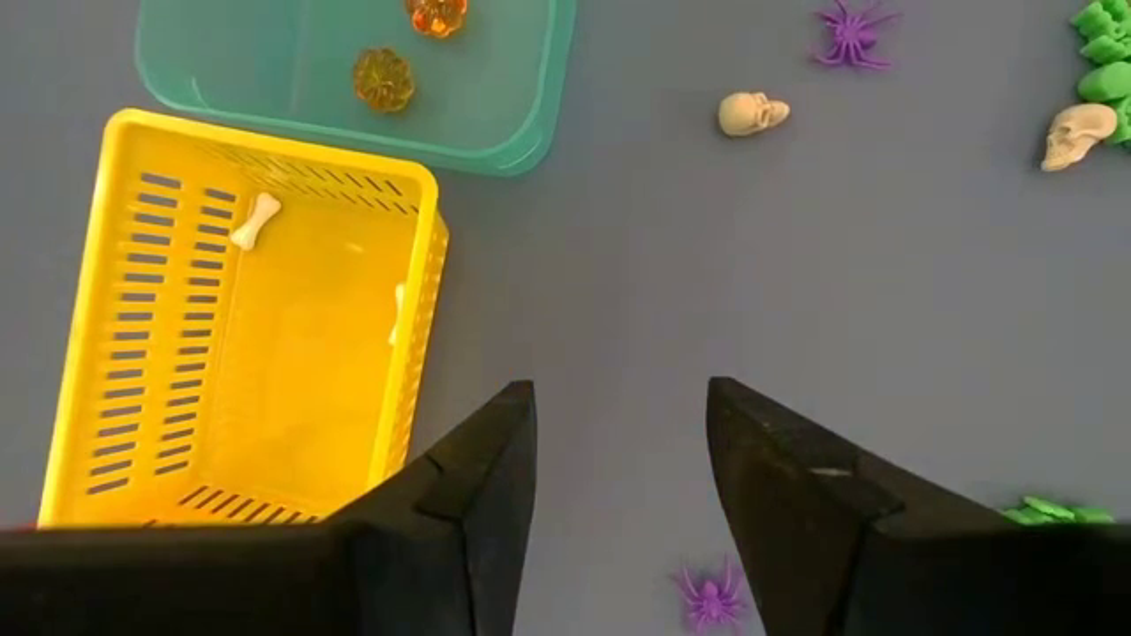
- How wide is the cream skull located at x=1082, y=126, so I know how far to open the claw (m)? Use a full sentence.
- The true width of the cream skull located at x=1082, y=126 is 0.015 m.
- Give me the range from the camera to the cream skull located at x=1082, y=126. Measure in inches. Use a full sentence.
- The range from the camera to the cream skull located at x=1082, y=126 is 7.6 in.
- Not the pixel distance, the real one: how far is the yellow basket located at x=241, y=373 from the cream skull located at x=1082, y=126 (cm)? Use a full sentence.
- As the crow flies, the yellow basket located at x=241, y=373 to the cream skull located at x=1082, y=126 is 32.7 cm.
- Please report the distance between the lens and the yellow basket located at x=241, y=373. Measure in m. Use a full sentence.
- The camera sees the yellow basket located at x=241, y=373 at a depth of 0.241 m.
